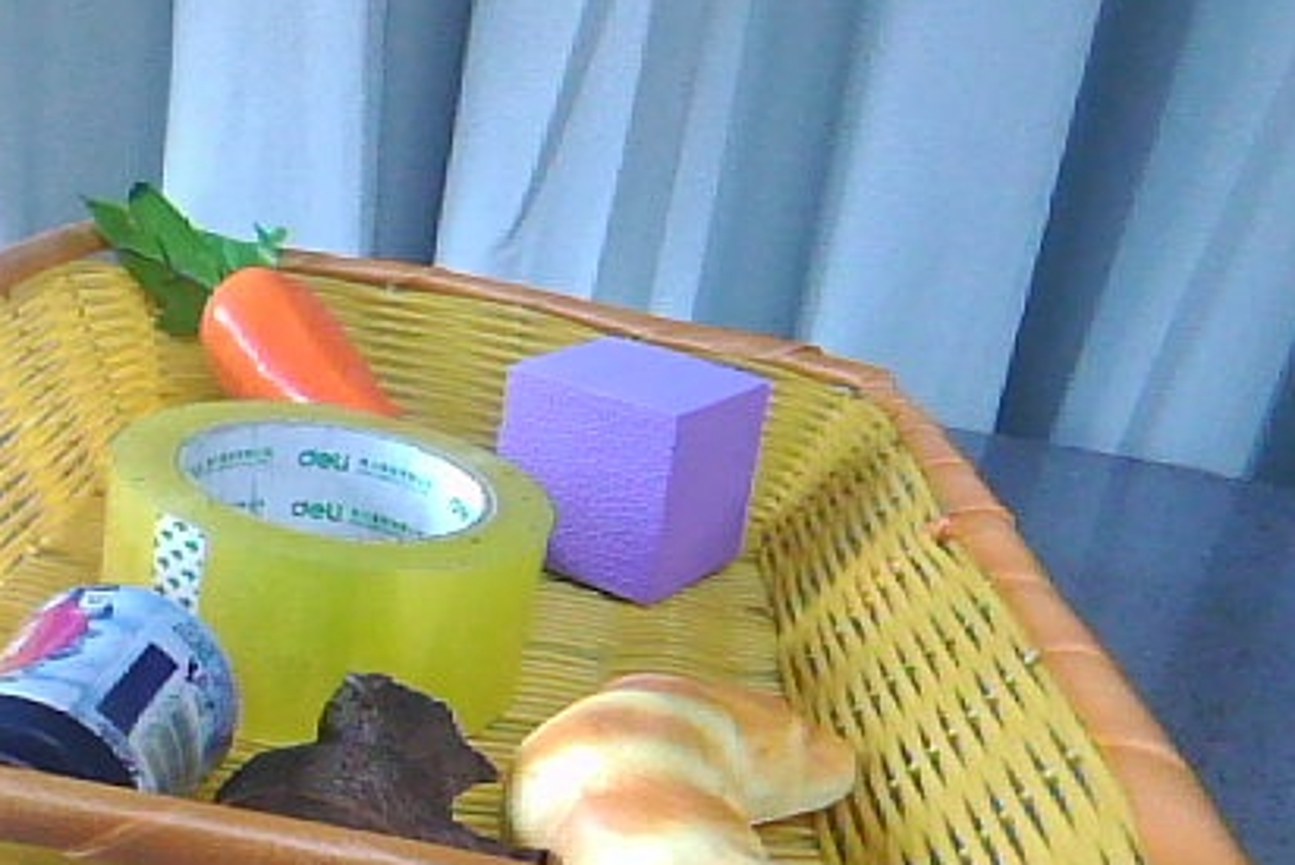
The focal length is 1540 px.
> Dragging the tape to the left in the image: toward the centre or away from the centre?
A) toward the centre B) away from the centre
B
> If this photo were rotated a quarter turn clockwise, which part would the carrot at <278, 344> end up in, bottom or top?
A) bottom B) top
B
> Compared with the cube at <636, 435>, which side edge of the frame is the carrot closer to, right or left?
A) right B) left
B
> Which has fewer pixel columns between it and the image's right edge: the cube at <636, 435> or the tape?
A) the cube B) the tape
A
